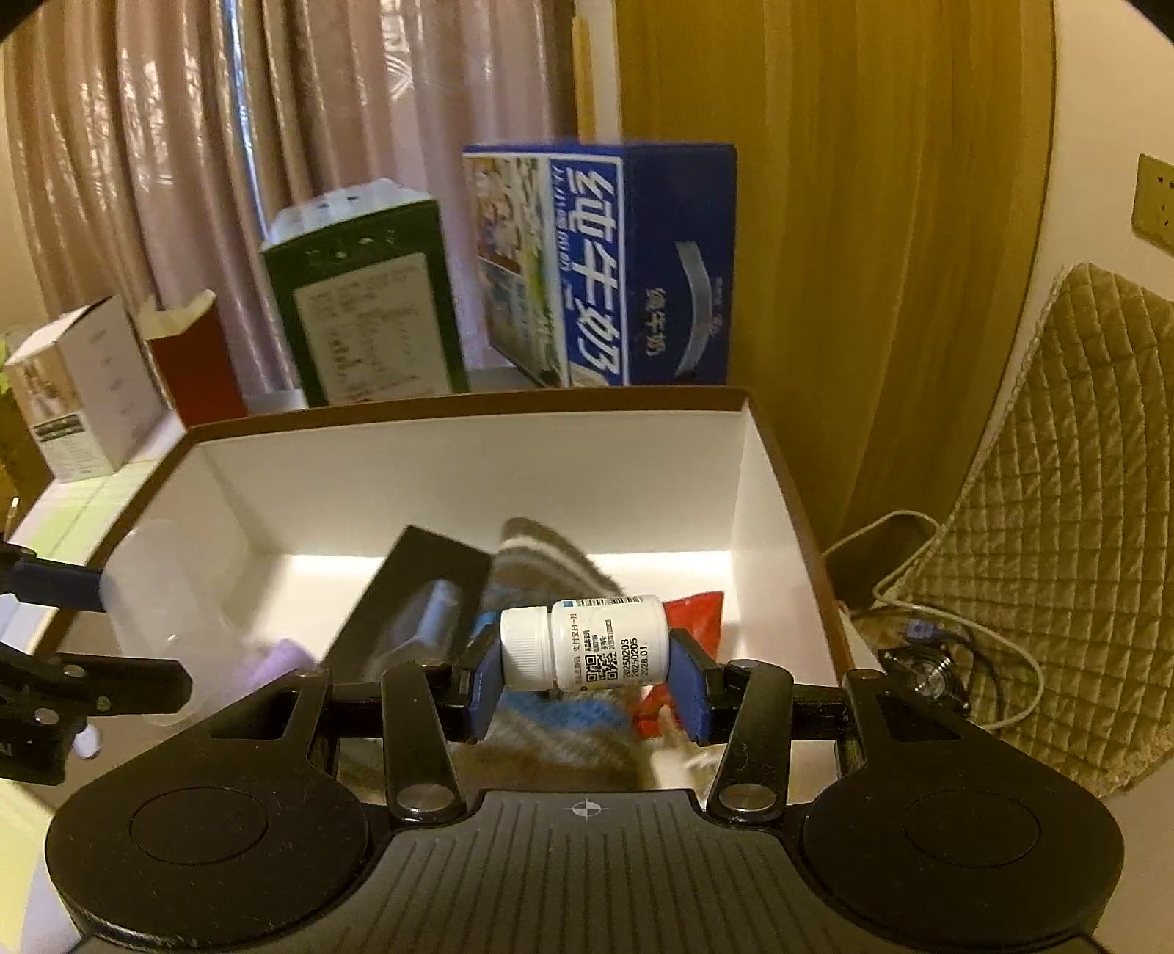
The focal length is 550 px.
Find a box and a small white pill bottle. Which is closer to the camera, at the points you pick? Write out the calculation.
Box: pixel (605, 249), depth ≈ 31.9 cm
Small white pill bottle: pixel (577, 643), depth ≈ 13.2 cm
Depths: 13.2 < 31.9
Answer: small white pill bottle
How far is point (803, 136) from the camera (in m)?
0.386
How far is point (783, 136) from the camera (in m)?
0.389
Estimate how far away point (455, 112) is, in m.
0.988
